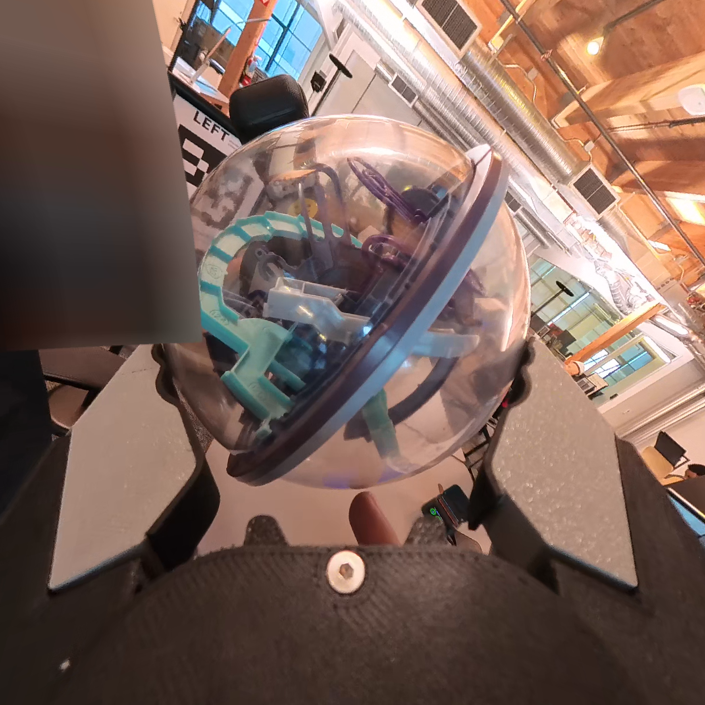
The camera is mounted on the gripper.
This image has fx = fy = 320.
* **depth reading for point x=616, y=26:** 307 cm
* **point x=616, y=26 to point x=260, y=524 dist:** 499 cm
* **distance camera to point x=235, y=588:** 5 cm
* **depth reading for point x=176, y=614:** 4 cm
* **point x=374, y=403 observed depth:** 9 cm
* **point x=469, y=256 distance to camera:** 8 cm
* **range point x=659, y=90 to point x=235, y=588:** 453 cm
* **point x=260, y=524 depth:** 6 cm
